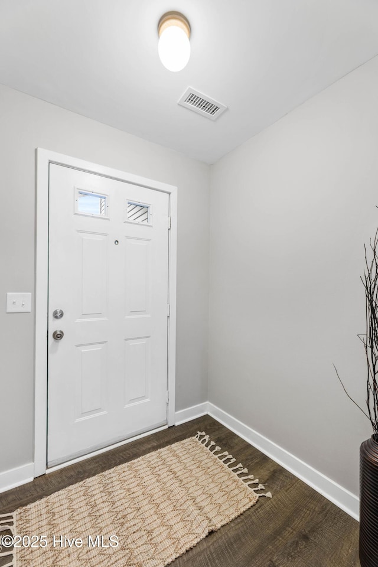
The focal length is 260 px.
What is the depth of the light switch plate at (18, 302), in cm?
167.8
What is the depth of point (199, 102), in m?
1.783
